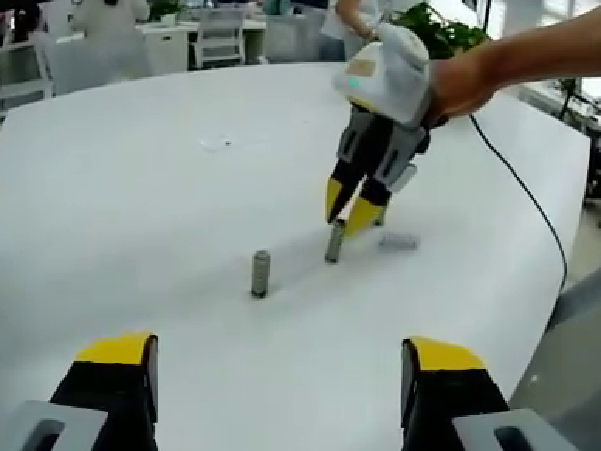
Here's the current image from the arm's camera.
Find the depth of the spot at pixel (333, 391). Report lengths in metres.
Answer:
~0.254 metres.
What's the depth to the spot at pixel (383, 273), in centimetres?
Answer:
~37.3 centimetres.
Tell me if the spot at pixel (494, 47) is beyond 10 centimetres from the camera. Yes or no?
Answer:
Yes.
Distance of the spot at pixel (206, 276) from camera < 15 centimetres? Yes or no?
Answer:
No.
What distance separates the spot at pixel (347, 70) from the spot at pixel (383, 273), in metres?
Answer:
~0.230 metres.
